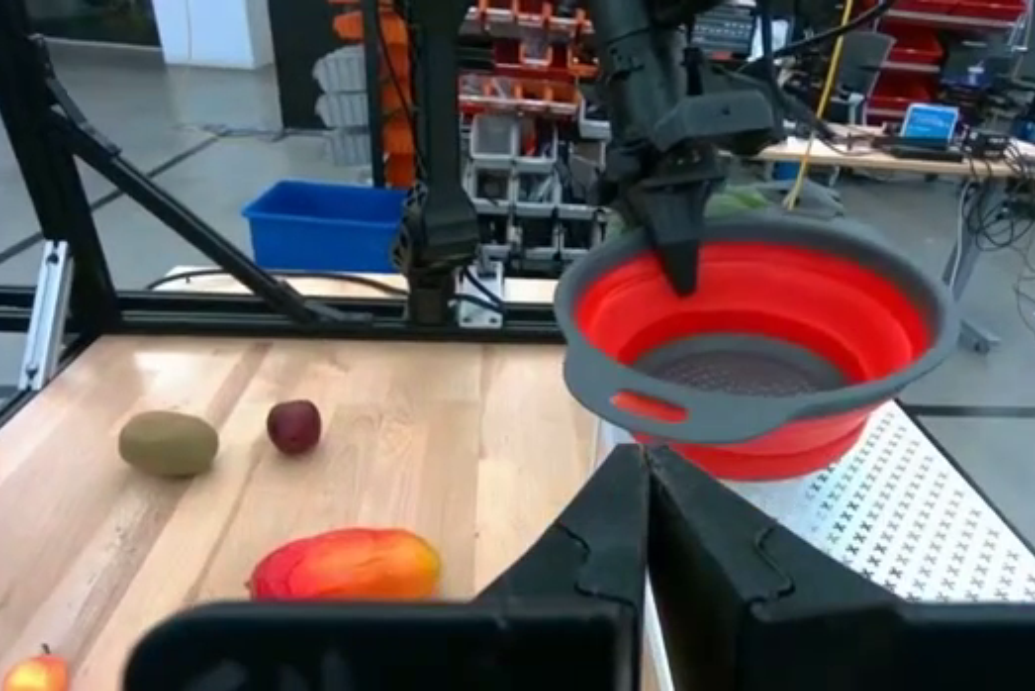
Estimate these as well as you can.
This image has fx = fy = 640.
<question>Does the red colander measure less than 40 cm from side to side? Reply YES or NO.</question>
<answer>YES</answer>
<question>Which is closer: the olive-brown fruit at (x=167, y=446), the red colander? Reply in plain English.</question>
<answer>Closer: the red colander</answer>
